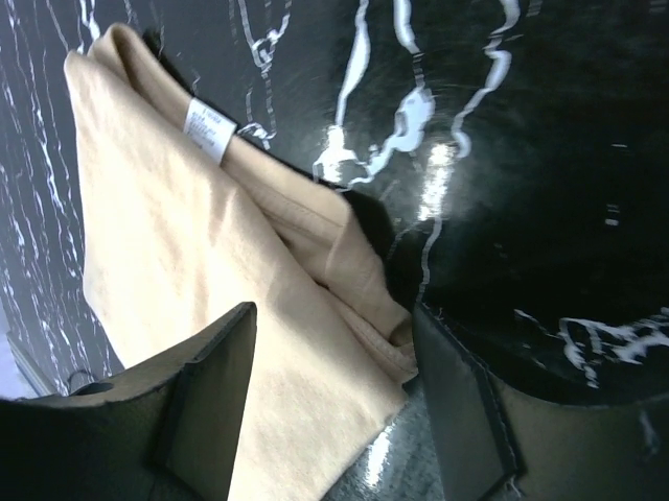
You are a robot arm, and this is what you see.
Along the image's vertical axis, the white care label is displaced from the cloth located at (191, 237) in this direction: up.
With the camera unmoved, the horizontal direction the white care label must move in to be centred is right.
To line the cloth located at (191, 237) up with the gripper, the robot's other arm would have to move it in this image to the right.
